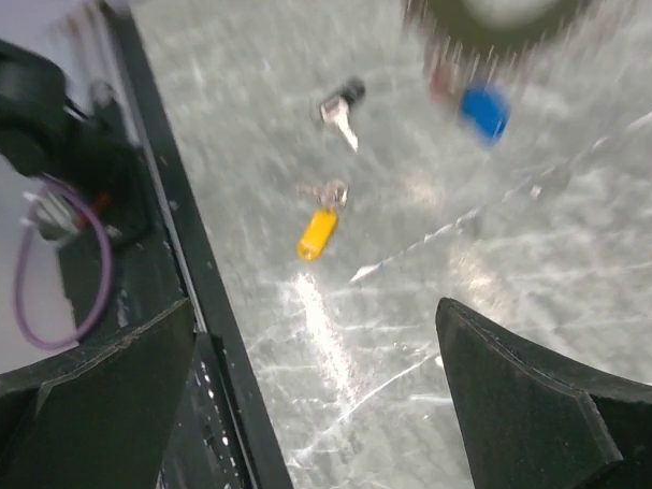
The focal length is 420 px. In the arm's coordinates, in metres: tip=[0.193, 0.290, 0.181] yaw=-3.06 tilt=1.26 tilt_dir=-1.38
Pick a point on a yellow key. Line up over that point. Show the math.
Yellow key: pixel (319, 230)
Spot straight below the gripper: (402, 362)
Gap right in the picture ≈ -0.061 m
Gap up in the picture ≈ 0.107 m
Picture right, in the arm's axes = (cos(yaw), sin(yaw)) = (cos(-3.06), sin(-3.06)) = (-0.997, -0.082)
Picture up, in the arm's axes = (-sin(yaw), cos(yaw)) = (0.082, -0.997)
Move = gap right × picture right + gap up × picture up = -0.061 × (-0.997, -0.082) + 0.107 × (0.082, -0.997) = (0.070, -0.102) m
Goal = tip + move = (0.193, 0.290) + (0.070, -0.102) = (0.263, 0.188) m
Length of the move = √(0.070² + (-0.102)²) = 0.124 m
Lined up before the move (within 0.02 m)? 0.124 ≥ 0.02, so no
